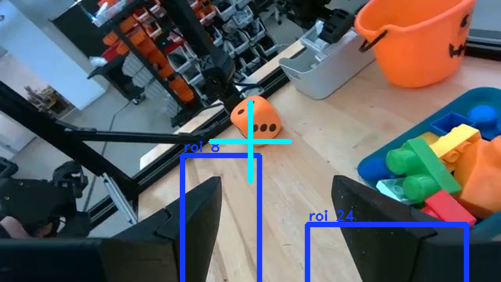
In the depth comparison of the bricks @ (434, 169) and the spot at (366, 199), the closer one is the spot at (366, 199).
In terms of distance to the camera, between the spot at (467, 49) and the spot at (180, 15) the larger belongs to the spot at (180, 15).
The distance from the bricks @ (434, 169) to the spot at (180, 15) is 51.4 centimeters.
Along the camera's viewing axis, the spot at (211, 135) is 67.3 centimeters out.
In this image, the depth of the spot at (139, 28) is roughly 223.2 centimeters.
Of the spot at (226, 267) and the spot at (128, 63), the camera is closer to the spot at (226, 267).
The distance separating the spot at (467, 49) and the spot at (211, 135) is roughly 55.0 centimeters.
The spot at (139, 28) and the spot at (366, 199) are 260.0 centimeters apart.
